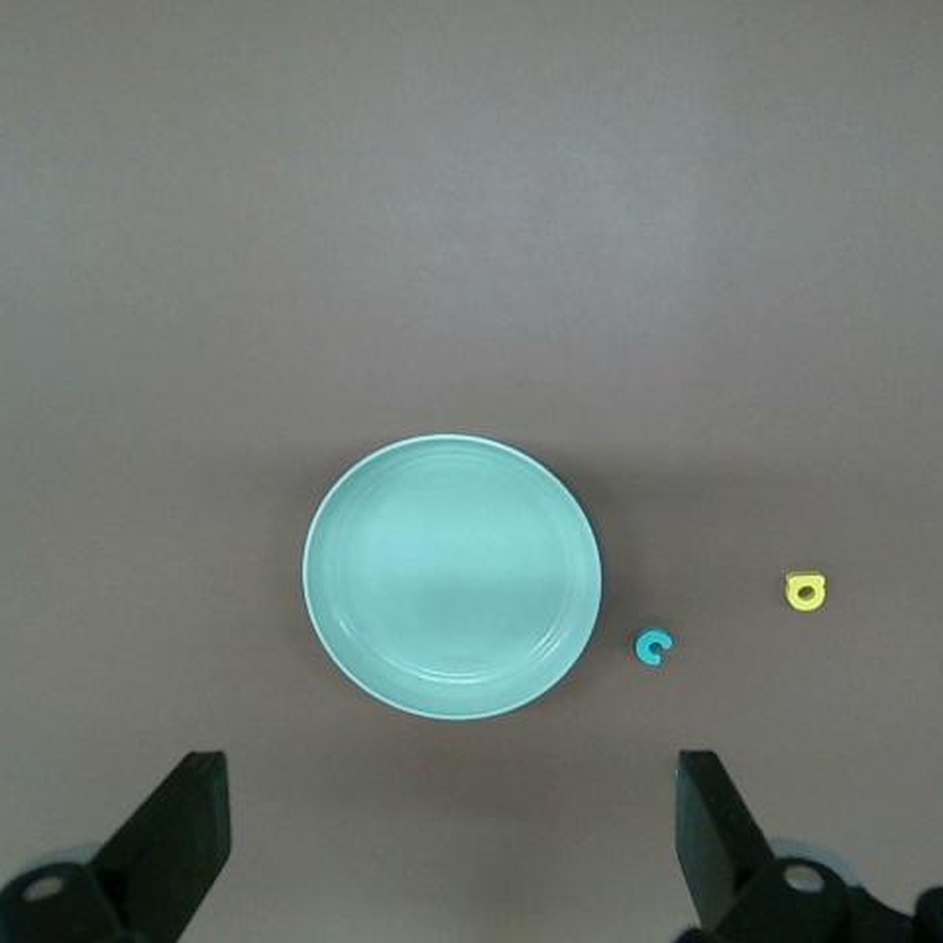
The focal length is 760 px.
The distance separating the round pale mint-green plate located at (450, 554) from the fingertips is 36 cm.
